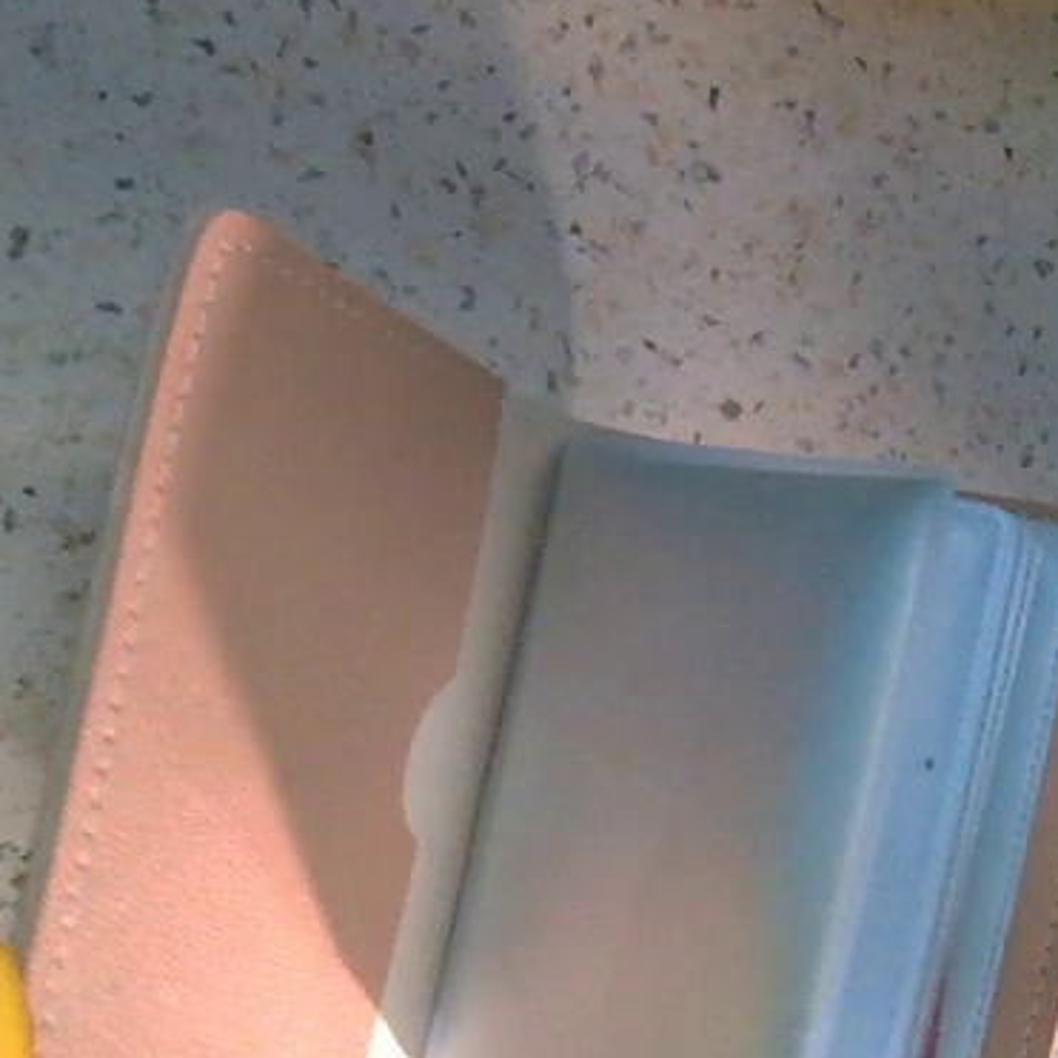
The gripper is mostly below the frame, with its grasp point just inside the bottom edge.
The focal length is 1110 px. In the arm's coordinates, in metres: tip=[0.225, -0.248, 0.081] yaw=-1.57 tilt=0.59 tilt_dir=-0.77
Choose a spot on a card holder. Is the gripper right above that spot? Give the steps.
Card holder: pixel (335, 497)
Going straight down, the gripper lands at: (397, 854)
Offset right in the picture ~ -0.010 m
Offset up in the picture ~ 0.044 m
Picture right, in the arm's axes = (cos(yaw), sin(yaw)) = (cos(-1.57), sin(-1.57)) = (0.001, -1.000)
Picture up, in the arm's axes = (-sin(yaw), cos(yaw)) = (1.000, 0.001)
Move = offset right * picture right + offset up * picture up = -0.010 * (0.001, -1.000) + 0.044 * (1.000, 0.001) = (0.044, 0.010) m
Target = tip + move = (0.225, -0.248) + (0.044, 0.010) = (0.269, -0.238) m
Distance to move = sqrt(0.044**2 + 0.010**2) = 0.045 m
Lined up (within 0.02 m)? 0.045 >= 0.02, so no
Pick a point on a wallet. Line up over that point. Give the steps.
Wallet: pixel (588, 902)
Going straight down, the gripper lands at: (397, 854)
Offset right in the picture ~ 0.021 m
Offset up in the picture ~ -0.006 m
Picture right, in the arm's axes = (cos(yaw), sin(yaw)) = (cos(-1.57), sin(-1.57)) = (0.001, -1.000)
Picture up, in the arm's axes = (-sin(yaw), cos(yaw)) = (1.000, 0.001)
Move = offset right * picture right + offset up * picture up = 0.021 * (0.001, -1.000) + (-0.006) * (1.000, 0.001) = (-0.006, -0.021) m
Target = tip + move = (0.225, -0.248) + (-0.006, -0.021) = (0.219, -0.269) m
Distance to move = sqrt((-0.006)**2 + (-0.021)**2) = 0.022 m
Lined up before moving (within 0.02 m)? 0.022 >= 0.02, so no
